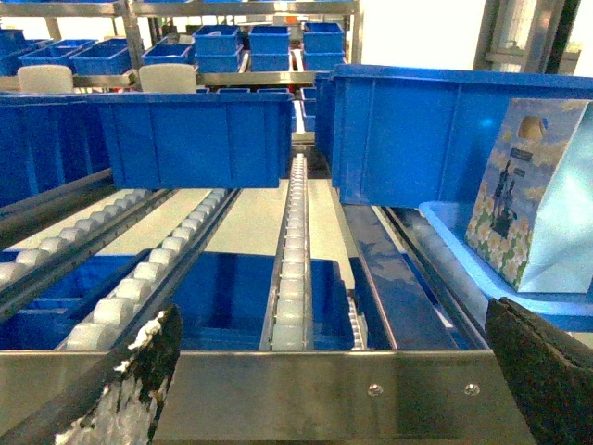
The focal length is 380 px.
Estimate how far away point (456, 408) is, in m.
0.220
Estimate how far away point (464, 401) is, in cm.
22.1
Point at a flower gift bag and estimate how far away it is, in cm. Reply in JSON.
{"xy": [530, 227], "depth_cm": 29.6}
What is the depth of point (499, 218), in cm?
35.2
